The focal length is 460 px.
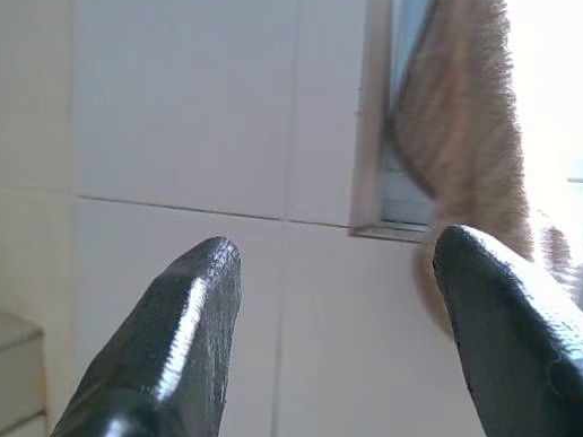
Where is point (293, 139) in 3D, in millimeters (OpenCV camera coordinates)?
(1, -48, 277)

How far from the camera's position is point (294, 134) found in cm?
27.6

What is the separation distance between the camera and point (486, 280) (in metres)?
0.077

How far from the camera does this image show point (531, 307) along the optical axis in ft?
0.217

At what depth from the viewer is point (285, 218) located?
0.285m

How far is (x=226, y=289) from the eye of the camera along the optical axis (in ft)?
0.284

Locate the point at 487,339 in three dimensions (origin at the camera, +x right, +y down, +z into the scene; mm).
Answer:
(33, 20, 76)

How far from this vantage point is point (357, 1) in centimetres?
25.3

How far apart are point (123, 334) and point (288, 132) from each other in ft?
0.741

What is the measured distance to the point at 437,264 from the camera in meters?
0.103

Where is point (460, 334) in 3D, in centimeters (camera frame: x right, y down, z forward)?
(3.3, 2.3, 8.9)

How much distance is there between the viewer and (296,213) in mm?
282

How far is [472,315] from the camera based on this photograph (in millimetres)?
82

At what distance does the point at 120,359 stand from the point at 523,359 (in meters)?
0.055
